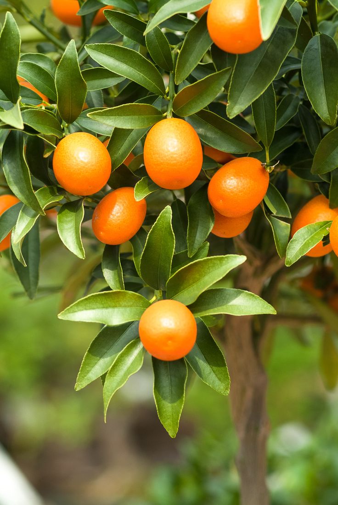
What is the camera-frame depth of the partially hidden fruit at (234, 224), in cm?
92.9
